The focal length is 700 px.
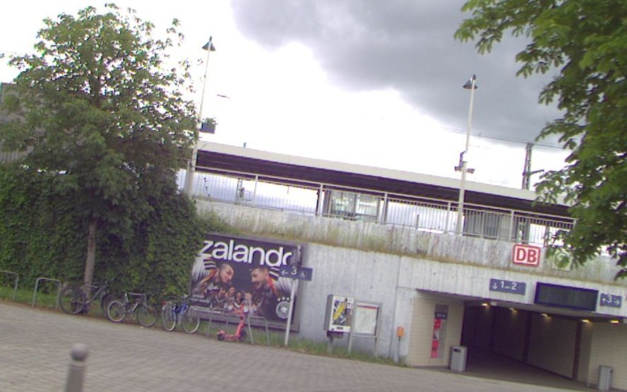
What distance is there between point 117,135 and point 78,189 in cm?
178

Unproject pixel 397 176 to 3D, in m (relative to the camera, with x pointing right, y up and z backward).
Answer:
(4.40, 0.96, -37.71)

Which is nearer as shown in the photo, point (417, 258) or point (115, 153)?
point (115, 153)

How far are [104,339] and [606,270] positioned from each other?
19.8m

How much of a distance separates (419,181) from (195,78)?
1827 centimetres

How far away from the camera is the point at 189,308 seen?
22.7 metres

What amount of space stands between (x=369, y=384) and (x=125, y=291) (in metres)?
11.3

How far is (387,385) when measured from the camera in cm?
1347

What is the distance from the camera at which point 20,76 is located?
63.0 feet

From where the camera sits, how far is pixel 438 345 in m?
25.1

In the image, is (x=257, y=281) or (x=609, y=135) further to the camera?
(x=257, y=281)

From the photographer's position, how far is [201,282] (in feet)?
75.0

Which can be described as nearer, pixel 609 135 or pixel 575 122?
pixel 609 135

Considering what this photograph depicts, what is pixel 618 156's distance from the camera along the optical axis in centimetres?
1101

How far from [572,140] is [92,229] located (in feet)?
48.3

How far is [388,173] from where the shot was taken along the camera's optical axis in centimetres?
3766

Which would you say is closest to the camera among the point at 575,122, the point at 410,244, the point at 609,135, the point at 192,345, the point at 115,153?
the point at 609,135

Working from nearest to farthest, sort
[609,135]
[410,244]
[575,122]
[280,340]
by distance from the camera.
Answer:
[609,135], [575,122], [280,340], [410,244]

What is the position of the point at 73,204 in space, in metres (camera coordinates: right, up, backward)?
(-7.89, -0.27, -22.30)

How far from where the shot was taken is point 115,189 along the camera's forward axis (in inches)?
716

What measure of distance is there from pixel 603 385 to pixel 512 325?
815 centimetres

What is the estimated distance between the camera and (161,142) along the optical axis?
19566 millimetres

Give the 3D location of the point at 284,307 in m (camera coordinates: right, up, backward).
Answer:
(-1.00, -3.59, -23.10)
